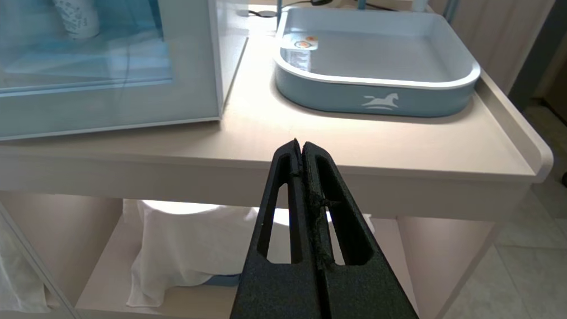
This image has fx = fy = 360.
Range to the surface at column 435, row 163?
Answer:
19.6 in or so.
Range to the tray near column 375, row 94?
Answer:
22.2 in or so.
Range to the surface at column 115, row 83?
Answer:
20.2 in or so.
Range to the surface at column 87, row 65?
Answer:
22.4 in or so.
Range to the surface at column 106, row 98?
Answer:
20.4 in or so.
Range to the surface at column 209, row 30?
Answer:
17.8 in or so.
